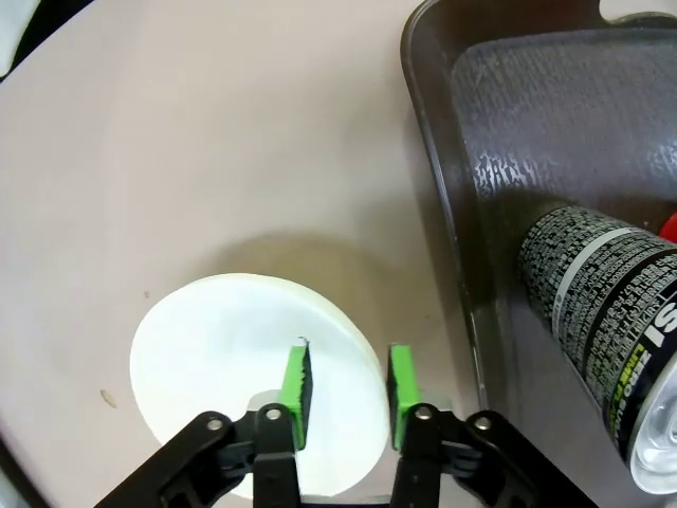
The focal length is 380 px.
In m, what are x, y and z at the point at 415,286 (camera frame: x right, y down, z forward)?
(0.034, 0.011, 0.173)

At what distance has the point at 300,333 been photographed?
0.471 ft

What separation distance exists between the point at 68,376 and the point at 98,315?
0.075 meters

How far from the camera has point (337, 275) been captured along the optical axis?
0.176 meters

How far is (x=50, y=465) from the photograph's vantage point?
0.879 ft

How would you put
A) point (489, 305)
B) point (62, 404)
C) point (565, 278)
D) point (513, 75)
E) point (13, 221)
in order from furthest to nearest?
point (62, 404)
point (13, 221)
point (489, 305)
point (513, 75)
point (565, 278)

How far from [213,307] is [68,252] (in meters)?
0.130

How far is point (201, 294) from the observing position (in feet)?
0.443

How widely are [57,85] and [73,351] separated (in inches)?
6.86

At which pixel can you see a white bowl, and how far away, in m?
[229, 359], 0.158 m

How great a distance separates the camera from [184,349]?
150 mm

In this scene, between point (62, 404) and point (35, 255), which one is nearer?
point (35, 255)

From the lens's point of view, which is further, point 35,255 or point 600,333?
point 35,255

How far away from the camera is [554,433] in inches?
7.21

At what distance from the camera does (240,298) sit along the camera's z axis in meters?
0.138

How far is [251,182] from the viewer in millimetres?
169

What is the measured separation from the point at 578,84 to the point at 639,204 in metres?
0.065

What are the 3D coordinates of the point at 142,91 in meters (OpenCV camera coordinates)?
(-0.099, -0.086, 0.162)
